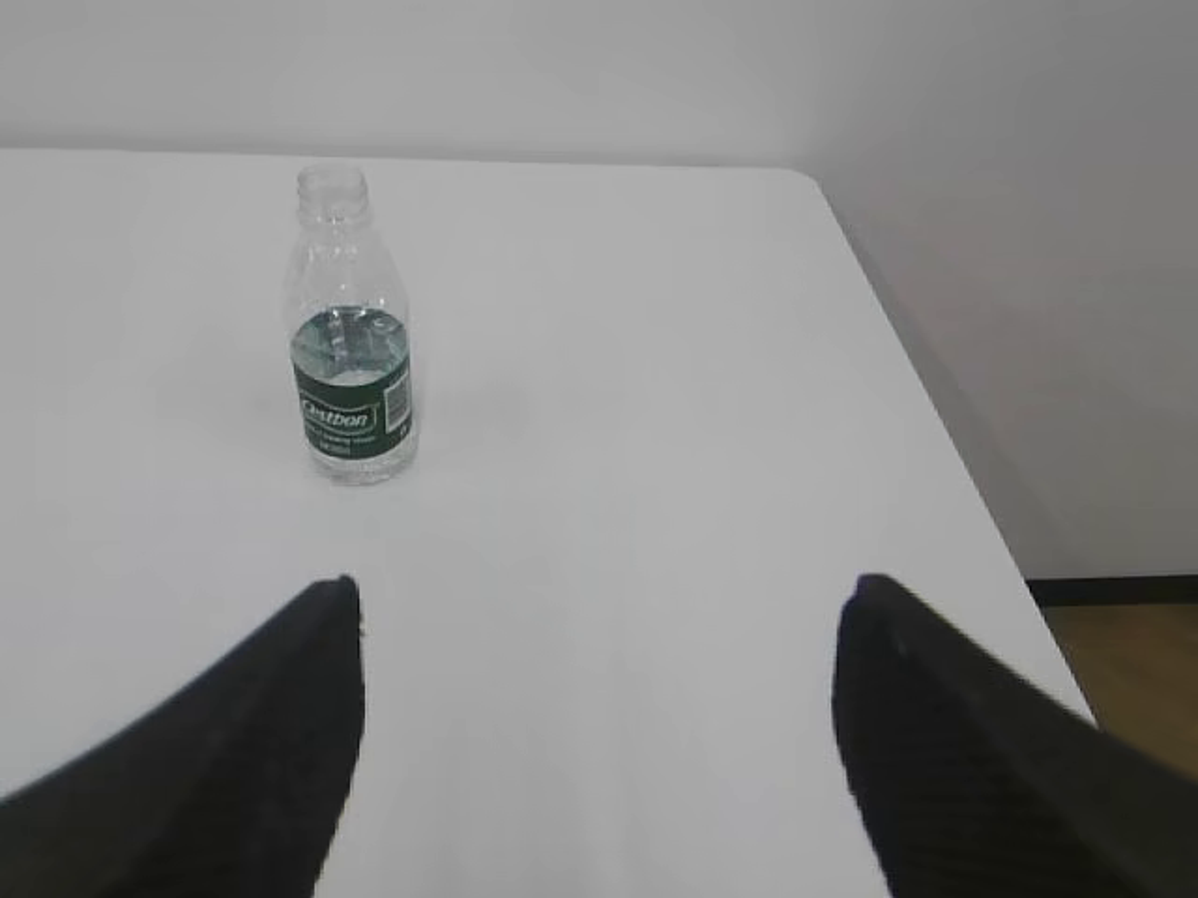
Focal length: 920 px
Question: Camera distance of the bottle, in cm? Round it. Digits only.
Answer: 42

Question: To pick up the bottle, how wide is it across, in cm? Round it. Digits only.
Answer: 5

